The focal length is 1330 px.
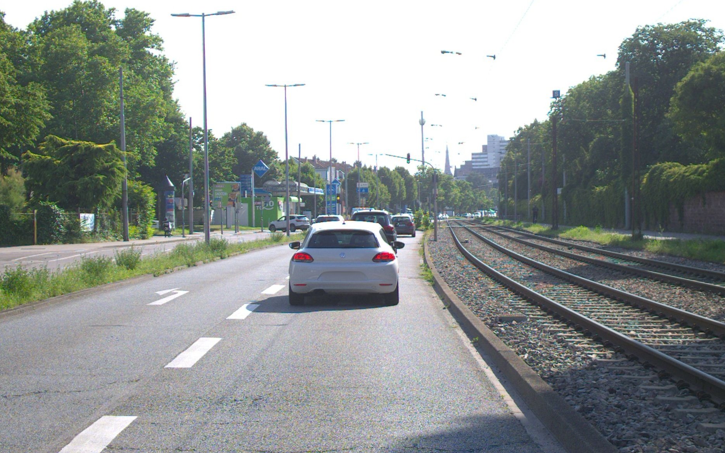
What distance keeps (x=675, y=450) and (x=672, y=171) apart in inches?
2674

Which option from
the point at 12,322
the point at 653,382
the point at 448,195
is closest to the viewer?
the point at 653,382

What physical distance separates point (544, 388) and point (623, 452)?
2.79 metres

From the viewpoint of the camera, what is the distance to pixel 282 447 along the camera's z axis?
8.76 metres

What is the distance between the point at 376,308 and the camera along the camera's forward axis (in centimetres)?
2178

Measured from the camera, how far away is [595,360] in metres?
12.9

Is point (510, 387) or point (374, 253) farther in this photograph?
point (374, 253)

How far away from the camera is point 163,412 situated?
1030 cm

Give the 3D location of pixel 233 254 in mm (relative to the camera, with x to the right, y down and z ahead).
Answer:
(-4428, 962, 45712)

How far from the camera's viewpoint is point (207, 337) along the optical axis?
54.7 ft

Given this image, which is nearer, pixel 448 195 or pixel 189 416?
pixel 189 416

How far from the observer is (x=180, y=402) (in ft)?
35.6

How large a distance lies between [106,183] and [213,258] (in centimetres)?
3723

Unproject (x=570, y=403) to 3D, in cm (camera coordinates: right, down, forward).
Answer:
(157, 133, 1006)

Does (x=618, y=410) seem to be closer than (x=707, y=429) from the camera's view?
No

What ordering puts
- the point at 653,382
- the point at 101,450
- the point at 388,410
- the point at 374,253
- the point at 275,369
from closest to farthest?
the point at 101,450 < the point at 388,410 < the point at 653,382 < the point at 275,369 < the point at 374,253

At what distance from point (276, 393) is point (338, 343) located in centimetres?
433

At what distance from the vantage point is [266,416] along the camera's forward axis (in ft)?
33.4

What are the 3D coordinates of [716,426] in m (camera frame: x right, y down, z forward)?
(2.36, 1.32, 8.85)

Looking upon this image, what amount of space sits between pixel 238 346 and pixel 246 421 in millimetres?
5561

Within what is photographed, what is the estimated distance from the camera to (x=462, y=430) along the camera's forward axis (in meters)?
9.49

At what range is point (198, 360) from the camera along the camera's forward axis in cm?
1402

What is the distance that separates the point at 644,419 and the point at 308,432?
92.2 inches
